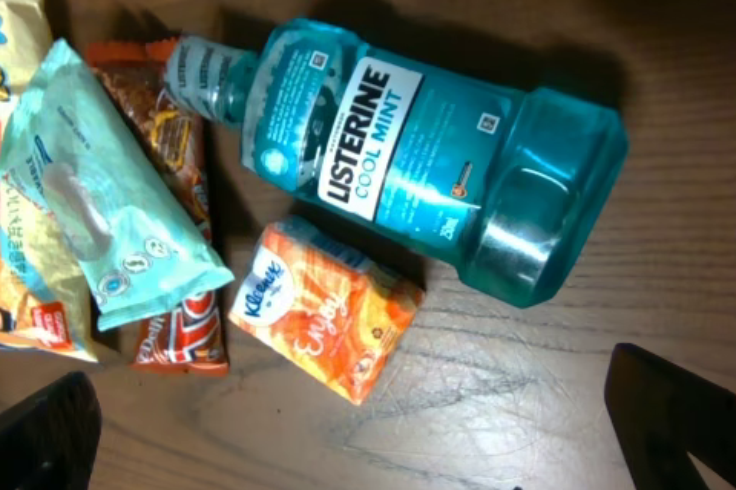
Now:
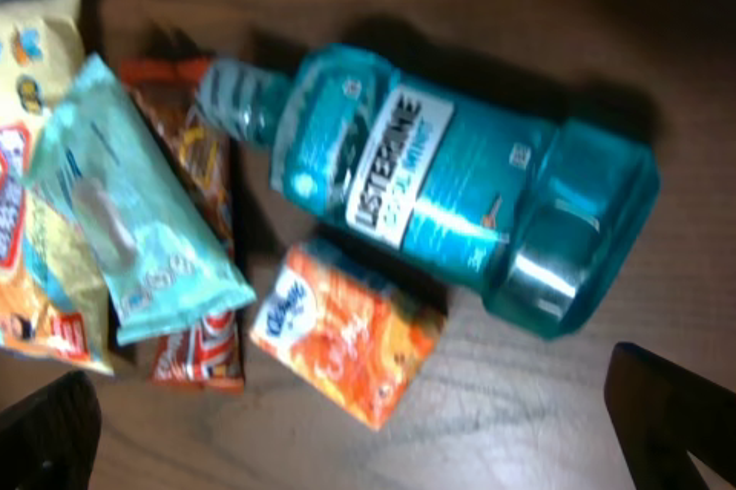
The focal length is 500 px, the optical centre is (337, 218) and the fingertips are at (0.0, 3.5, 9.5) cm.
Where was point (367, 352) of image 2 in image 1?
[346, 328]
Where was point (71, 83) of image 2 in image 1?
[37, 68]
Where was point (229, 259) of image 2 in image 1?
[205, 241]
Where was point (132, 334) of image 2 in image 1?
[113, 321]
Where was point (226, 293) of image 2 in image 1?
[203, 275]
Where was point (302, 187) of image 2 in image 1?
[273, 164]
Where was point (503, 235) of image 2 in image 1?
[474, 203]
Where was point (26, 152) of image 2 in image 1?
out of view
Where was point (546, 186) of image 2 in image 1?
[515, 152]
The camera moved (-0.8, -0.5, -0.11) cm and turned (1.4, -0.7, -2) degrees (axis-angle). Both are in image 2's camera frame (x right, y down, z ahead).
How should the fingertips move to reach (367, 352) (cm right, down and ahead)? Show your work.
In image 1: (346, 328)
Lens distortion: small
Corrected for the turn = (346, 328) rotated by (-1.4, 0.7, 2) degrees = (348, 341)
Shift in x = 348 − 367 = -19 px
Pixels from centre = 348 − 337 = 11 px
Depth = (focal length × move right − pixels from centre × move ahead) / shift = (500 × (-0.8) − 11 × (-0.11)) / (-19) = (-400 − (-1.21)) / (-19) = -398.79 / (-19) = 21.0 cm
Right of the camera = (x − centre x) × depth / focal length = (367 − 337) × 21.0 / 500 = 1.3 cm
Down from the camera = (y − centre y) × depth / focal length = (352 − 218) × 21.0 / 500 = 5.6 cm
Offset = (right, down, depth) − fingertips = (1.3, 5.6, 21.0) − (0.0, 3.5, 9.5) = (1.3, 2.1, 11.5) cm
Between the fingers? no
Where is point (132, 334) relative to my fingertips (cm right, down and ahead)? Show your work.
In image 1: (113, 321)
Lens distortion: small, but there's too little parallax to triangulate reliably
Depth by eye ≈ 24.5 cm
Right of the camera = (x − centre x) × depth / focal length = (132 − 337) × 24.5 / 500 = -10.0 cm
Down from the camera = (y − centre y) × depth / focal length = (334 − 218) × 24.5 / 500 = 5.7 cm
Offset = (right, down, depth) − fingertips = (-10.0, 5.7, 24.5) − (0.0, 3.5, 9.5) = (-10.0, 2.2, 15.0) cm
Between the fingers? no
